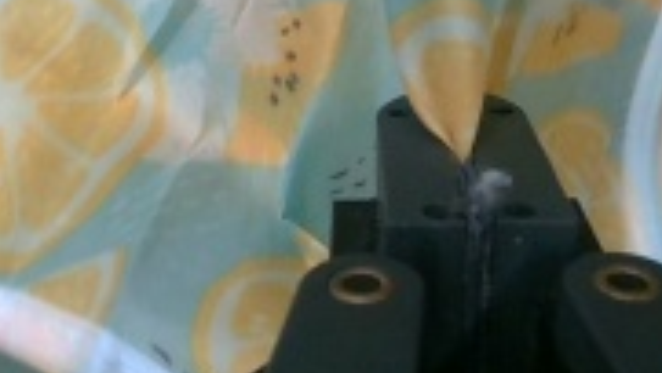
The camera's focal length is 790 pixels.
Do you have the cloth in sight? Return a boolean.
true

